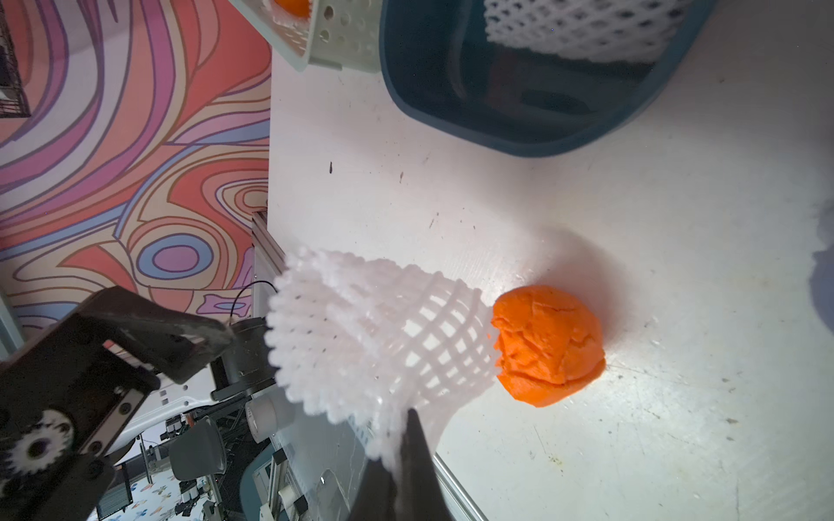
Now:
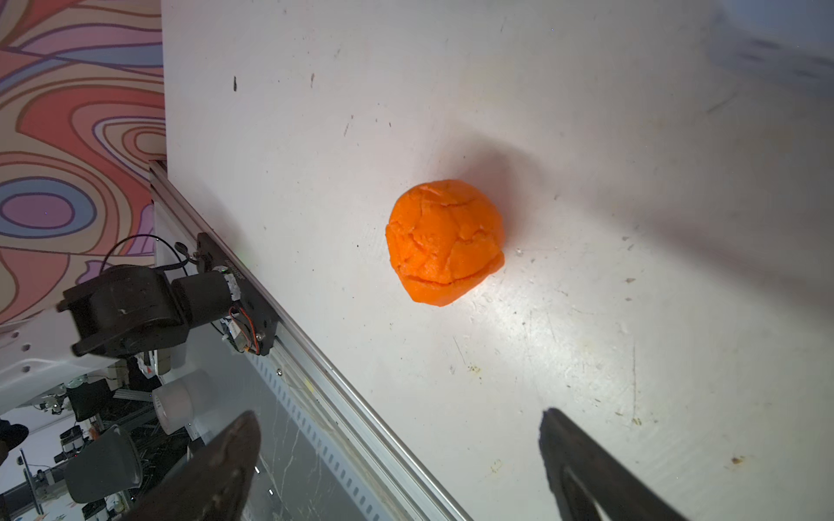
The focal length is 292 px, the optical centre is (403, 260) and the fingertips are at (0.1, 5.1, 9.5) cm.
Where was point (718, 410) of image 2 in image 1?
out of view
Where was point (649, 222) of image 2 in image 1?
[754, 372]
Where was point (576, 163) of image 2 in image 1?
[669, 298]
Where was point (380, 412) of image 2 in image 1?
[455, 473]
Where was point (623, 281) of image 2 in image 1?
[724, 420]
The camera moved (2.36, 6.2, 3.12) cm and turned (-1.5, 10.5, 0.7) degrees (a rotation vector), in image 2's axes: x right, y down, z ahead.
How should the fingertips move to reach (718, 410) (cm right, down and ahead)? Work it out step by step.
In image 1: out of view, so can't triangulate
Depth ~ 14.0 cm
Right of the camera ~ 15.2 cm
Down from the camera ~ 6.8 cm
Offset = (right, down, depth) - fingertips = (15.2, 6.8, 14.0) - (0.1, 5.1, 9.5) = (15.1, 1.7, 4.5) cm
Would the fingertips close on that exact spot? no
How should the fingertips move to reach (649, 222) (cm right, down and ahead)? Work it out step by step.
In image 1: (754, 372)
Lens distortion: small, but non-square pixels can throw off triangulation
Depth ~ 14.2 cm
Right of the camera ~ 12.1 cm
Down from the camera ~ -1.7 cm
Offset = (right, down, depth) - fingertips = (12.1, -1.7, 14.2) - (0.1, 5.1, 9.5) = (12.0, -6.8, 4.7) cm
Would the fingertips close on that exact spot? no
